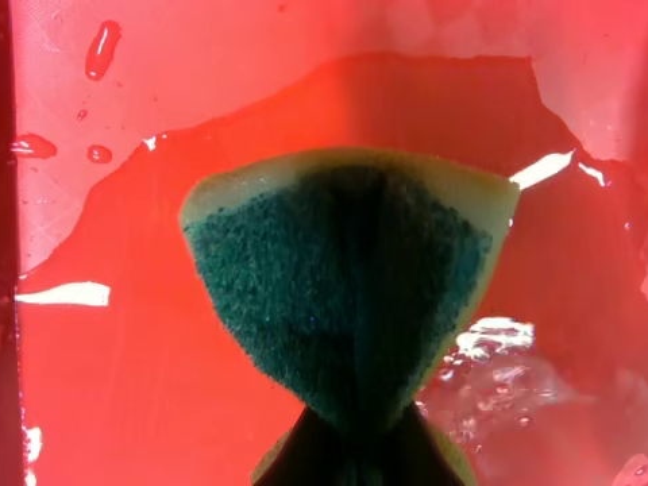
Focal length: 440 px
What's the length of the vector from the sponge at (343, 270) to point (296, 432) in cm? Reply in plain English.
Close to 2.9 centimeters.
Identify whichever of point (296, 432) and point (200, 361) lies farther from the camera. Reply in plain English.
My answer is point (200, 361).
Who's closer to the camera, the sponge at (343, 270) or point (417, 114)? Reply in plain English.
The sponge at (343, 270) is closer to the camera.
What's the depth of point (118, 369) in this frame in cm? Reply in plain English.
I'd say 16.1 centimeters.
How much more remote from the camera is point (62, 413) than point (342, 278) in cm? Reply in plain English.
Point (62, 413) is farther by 8.6 centimeters.
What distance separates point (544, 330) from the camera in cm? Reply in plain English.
Approximately 19.1 centimeters.
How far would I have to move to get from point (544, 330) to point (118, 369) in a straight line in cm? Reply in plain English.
That's roughly 17.5 centimeters.
